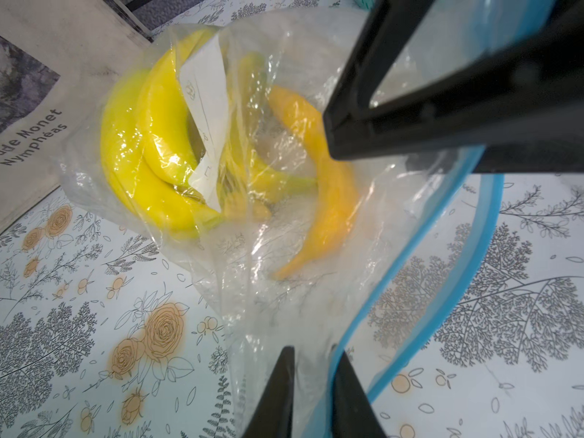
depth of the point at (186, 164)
0.182 m
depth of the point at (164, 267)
0.248 m
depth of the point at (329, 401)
0.087 m
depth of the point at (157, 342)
0.222 m
